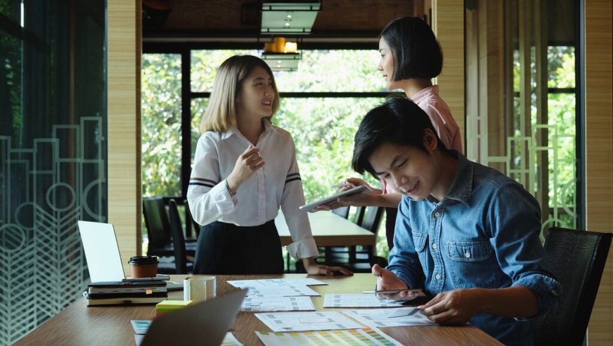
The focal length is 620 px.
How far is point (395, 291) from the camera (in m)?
1.521
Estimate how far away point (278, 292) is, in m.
1.718
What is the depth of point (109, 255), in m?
1.734
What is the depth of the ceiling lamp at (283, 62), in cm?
583.2
